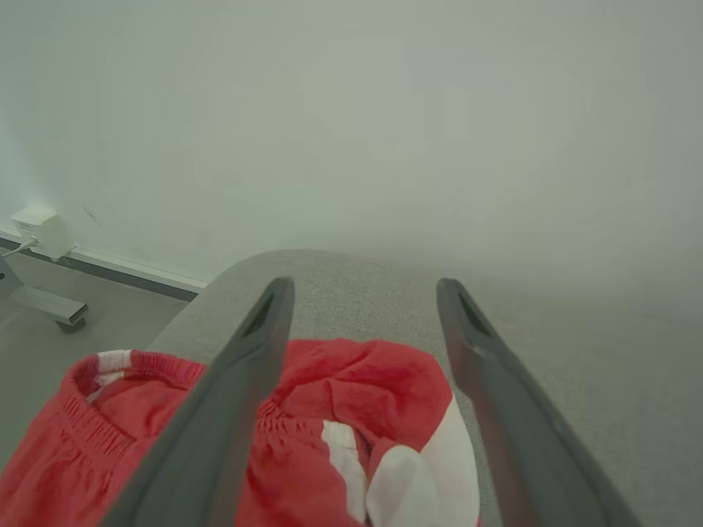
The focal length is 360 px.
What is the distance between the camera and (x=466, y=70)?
13.18 inches

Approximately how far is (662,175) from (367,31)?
317 mm

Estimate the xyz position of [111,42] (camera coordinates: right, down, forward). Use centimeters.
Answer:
(-30.6, -28.2, 43.2)

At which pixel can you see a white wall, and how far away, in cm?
(395, 131), 38.8 cm

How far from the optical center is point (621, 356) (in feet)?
0.866

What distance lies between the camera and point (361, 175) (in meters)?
0.431

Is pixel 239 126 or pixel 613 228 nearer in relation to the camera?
pixel 613 228

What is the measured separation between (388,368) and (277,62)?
0.354 meters

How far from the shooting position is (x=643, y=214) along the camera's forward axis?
35.7 cm

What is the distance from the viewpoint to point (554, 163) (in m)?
0.357

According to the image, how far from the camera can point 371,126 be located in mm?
394

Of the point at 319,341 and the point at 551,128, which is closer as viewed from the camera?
the point at 319,341

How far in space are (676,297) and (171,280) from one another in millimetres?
761

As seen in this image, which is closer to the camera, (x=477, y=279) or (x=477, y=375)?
(x=477, y=375)

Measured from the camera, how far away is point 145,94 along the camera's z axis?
45.9 centimetres

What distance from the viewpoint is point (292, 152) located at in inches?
17.41

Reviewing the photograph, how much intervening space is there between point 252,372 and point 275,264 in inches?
11.25

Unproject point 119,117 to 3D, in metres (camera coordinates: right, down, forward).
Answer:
(-0.332, -0.209, 0.493)

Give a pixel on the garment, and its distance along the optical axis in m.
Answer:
(358, 382), 0.193 m
